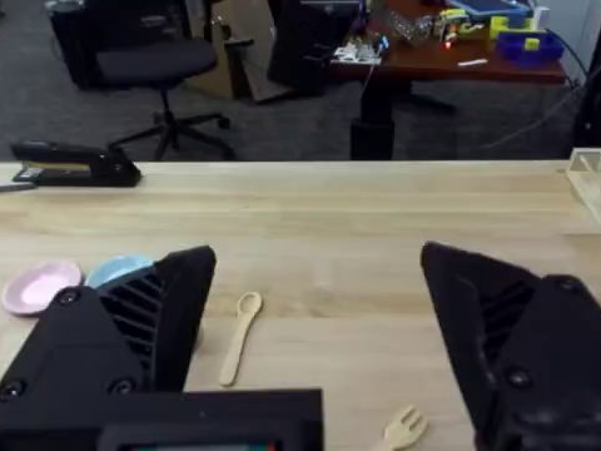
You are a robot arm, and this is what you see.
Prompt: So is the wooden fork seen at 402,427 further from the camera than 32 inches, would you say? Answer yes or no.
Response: No.

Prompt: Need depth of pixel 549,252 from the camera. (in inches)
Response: That's 20.9 inches.

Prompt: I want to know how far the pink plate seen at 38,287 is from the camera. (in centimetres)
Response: 52.0 centimetres.

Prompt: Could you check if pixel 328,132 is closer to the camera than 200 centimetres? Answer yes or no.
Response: No.

